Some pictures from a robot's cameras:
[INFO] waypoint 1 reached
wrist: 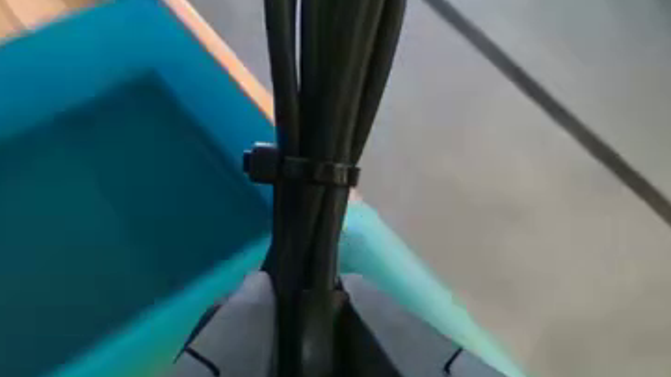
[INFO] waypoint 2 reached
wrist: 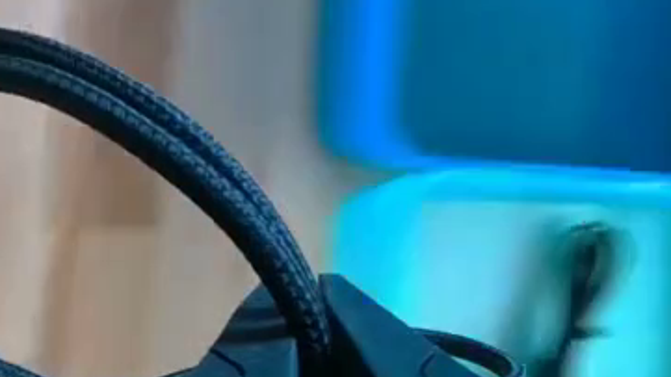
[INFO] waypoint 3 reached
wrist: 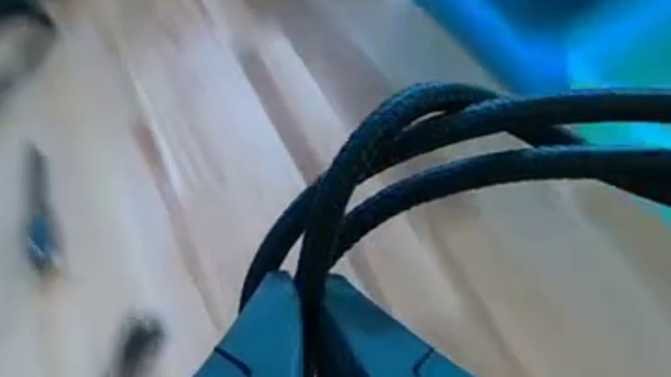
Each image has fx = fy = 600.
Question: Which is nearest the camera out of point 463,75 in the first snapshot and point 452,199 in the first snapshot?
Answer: point 452,199 in the first snapshot

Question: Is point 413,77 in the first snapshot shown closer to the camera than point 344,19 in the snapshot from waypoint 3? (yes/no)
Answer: No.

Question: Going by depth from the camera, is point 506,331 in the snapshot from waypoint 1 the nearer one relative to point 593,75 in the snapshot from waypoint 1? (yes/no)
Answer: Yes.

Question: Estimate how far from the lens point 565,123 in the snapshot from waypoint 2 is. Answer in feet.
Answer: 1

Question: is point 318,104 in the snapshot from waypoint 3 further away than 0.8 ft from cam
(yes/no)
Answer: Yes.

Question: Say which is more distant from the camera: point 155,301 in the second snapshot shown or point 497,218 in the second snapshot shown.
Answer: point 497,218 in the second snapshot shown

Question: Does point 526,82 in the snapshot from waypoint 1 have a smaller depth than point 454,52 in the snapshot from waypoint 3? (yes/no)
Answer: No.

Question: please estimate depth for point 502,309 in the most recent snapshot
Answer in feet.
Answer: 1

